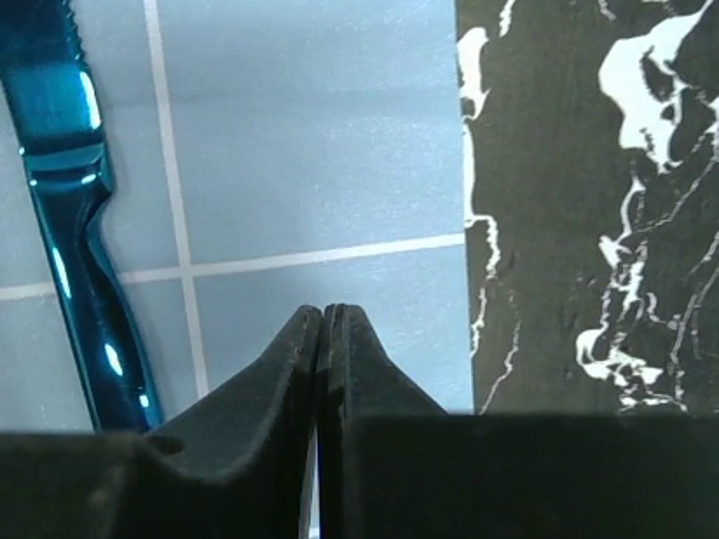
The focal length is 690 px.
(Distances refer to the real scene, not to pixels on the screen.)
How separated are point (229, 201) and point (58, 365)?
6.1cm

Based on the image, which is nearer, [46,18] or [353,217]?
[46,18]

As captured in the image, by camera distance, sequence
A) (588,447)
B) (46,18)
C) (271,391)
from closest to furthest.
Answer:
(588,447), (271,391), (46,18)

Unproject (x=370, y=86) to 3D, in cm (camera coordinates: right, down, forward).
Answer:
(0.3, -4.7, 17.3)

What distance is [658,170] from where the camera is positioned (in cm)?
19.3

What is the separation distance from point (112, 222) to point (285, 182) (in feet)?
0.14

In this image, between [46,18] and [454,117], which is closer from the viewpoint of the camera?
[46,18]

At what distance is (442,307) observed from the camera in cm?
19.2

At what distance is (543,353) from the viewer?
202 mm

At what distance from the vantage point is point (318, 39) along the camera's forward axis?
0.549 ft

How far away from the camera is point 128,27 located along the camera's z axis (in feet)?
0.52

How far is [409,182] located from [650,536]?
0.504ft

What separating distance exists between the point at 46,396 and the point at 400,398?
12.3 centimetres

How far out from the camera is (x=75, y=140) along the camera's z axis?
0.16 m

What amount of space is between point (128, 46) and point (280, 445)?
11.5 cm

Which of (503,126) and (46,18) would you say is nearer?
(46,18)

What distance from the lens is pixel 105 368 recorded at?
6.91 inches

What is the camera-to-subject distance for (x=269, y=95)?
16.9 centimetres

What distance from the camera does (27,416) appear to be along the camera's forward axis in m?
0.18

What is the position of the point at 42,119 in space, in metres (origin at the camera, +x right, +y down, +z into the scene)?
(-0.074, -0.035, 0.159)

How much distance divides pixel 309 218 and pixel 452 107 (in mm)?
47

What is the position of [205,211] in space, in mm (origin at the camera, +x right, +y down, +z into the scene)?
(-39, -15, 173)

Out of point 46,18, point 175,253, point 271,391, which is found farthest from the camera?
point 175,253
